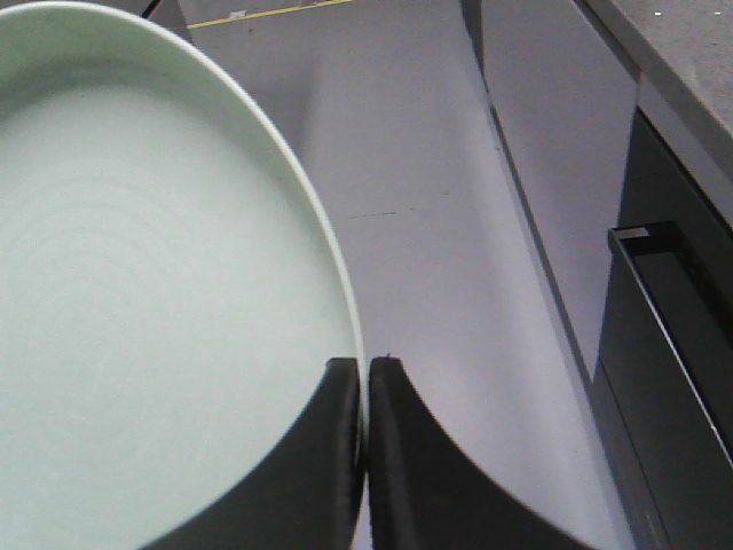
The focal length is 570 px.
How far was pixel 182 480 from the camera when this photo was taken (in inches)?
6.26

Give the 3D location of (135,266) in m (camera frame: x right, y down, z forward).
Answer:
(-0.068, 0.003, 0.170)

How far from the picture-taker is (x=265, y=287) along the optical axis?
16.1 centimetres

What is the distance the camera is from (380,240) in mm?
1757

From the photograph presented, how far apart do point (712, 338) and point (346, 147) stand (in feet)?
5.721

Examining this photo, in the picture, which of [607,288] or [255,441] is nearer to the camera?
[255,441]

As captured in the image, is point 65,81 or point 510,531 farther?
point 65,81

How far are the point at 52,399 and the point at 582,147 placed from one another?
974 millimetres

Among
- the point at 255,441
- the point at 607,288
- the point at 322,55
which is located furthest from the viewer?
the point at 322,55

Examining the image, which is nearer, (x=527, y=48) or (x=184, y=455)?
(x=184, y=455)

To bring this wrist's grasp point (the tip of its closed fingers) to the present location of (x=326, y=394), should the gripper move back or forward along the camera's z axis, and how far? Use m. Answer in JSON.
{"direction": "back", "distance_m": 0.022}

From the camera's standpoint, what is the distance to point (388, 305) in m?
1.545

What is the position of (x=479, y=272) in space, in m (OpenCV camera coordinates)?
(0.325, 0.046, 1.577)

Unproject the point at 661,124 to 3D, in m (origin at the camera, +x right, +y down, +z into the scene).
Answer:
(0.351, -0.154, 0.671)

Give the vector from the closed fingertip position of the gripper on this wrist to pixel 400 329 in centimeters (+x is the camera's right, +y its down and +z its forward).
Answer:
(9.8, 16.2, 135.2)

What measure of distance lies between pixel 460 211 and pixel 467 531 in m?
1.768

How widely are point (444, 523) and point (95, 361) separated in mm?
139

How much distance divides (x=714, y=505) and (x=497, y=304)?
2.841 ft

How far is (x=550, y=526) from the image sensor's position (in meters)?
0.062

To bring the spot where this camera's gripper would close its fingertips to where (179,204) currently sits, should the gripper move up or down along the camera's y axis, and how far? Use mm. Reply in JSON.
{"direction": "up", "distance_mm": 45}

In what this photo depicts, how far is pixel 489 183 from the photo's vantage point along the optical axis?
6.150ft

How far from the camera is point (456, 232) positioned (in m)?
1.724

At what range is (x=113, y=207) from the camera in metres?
0.174

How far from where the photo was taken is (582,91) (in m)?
0.947

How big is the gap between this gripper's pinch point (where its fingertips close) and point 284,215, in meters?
0.064

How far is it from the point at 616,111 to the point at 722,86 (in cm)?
25.0

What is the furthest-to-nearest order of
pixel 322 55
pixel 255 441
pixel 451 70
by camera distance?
pixel 322 55
pixel 451 70
pixel 255 441
